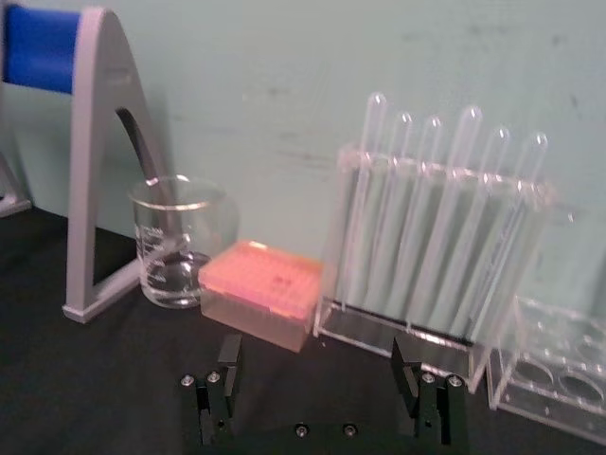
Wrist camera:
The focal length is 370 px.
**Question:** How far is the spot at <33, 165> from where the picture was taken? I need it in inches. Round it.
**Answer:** Its depth is about 21 inches.

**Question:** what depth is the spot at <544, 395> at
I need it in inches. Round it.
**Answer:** 12 inches from the camera.

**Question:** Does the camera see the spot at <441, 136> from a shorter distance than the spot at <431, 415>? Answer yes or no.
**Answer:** No.

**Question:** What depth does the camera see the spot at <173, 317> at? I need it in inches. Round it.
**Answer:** Depth: 15 inches.

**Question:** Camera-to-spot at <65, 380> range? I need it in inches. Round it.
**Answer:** 12 inches or so.

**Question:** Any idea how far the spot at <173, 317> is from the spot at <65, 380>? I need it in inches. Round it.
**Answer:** About 4 inches, straight-line.

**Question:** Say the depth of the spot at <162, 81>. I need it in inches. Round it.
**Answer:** 16 inches from the camera.

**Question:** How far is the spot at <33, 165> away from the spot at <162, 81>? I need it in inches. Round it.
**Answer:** About 11 inches, straight-line.

